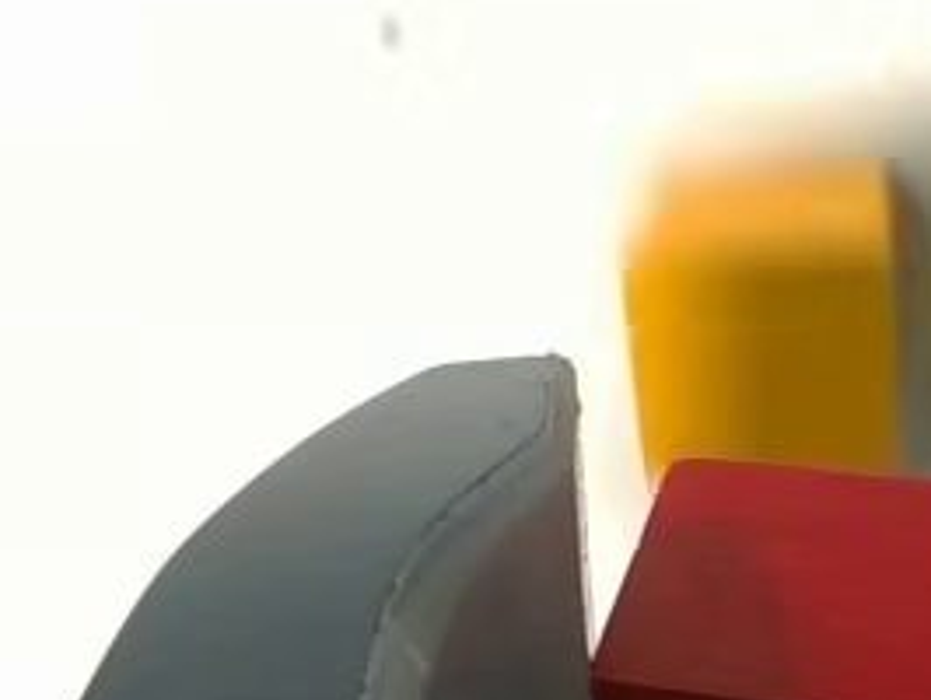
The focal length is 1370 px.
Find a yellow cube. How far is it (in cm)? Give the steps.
Pixel: (764, 267)
Edges: (631, 320), (894, 316)
Size in the image = sqrt((894 - 631)^2 + (320 - 316)^2) = 263 px
Real size: about 4.0 cm
Distance from the camera = focal length * real size / size in the image = 1370 * 4.0 / 263 = 20.8 cm
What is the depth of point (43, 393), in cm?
29.4
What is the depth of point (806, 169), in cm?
23.5
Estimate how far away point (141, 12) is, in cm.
24.6
